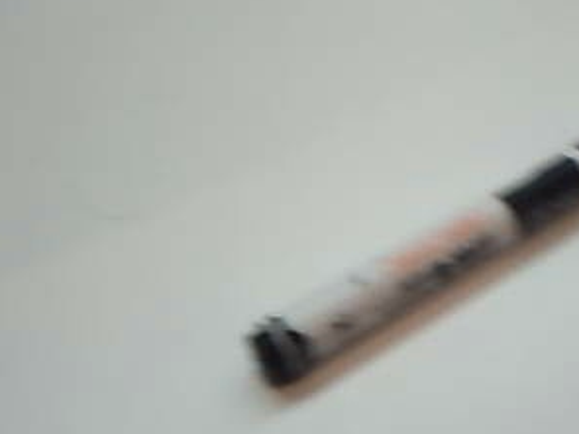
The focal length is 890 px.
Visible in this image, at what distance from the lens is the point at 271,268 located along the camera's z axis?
0.839 feet

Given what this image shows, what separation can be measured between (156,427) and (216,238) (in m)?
0.06

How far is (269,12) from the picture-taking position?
349 millimetres

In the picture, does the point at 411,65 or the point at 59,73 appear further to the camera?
the point at 59,73

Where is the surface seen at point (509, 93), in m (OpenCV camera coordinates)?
(0.074, -0.042, 0.295)

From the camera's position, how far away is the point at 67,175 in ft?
0.97

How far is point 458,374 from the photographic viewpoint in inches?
8.73

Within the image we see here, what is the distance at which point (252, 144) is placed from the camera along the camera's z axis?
29.5cm

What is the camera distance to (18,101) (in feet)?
1.08

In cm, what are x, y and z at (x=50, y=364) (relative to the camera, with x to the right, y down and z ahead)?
(-6.3, 3.9, 24.3)

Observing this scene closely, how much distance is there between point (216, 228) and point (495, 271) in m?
0.08

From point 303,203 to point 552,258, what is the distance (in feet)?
0.25

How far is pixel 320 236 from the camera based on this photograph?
10.30 inches

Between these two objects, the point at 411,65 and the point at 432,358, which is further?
the point at 411,65

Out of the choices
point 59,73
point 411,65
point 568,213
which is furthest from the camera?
point 59,73

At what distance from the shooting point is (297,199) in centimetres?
27.4

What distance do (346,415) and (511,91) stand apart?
134mm

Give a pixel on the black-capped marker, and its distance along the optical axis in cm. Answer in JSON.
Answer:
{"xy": [472, 246], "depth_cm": 23.6}
